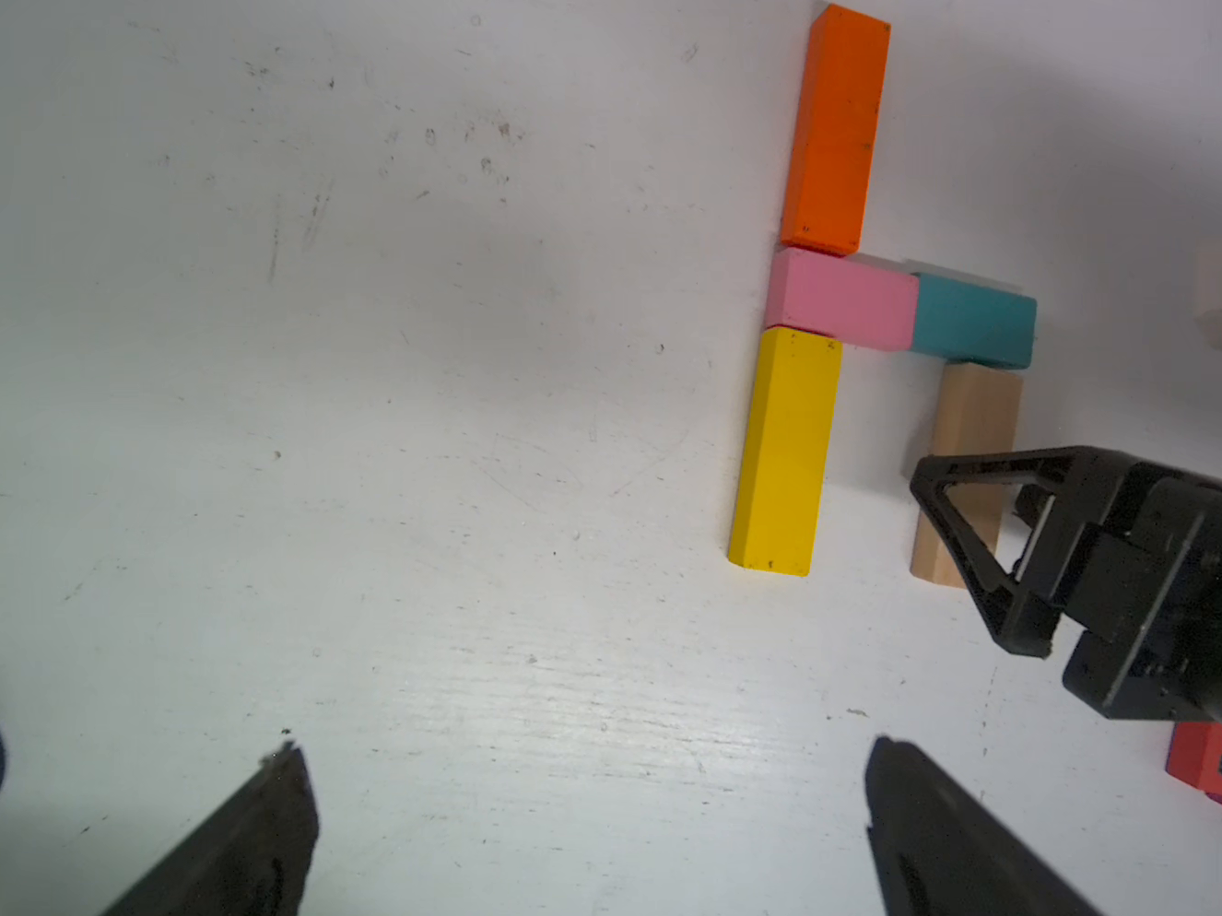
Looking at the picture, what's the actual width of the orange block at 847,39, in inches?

About 1.2 in

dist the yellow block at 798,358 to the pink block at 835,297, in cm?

About 2.8 cm

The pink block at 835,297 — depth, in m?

About 0.243 m

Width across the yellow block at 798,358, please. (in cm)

About 3.2 cm

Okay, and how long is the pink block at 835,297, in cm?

About 6.1 cm

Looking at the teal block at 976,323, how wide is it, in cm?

About 3.0 cm

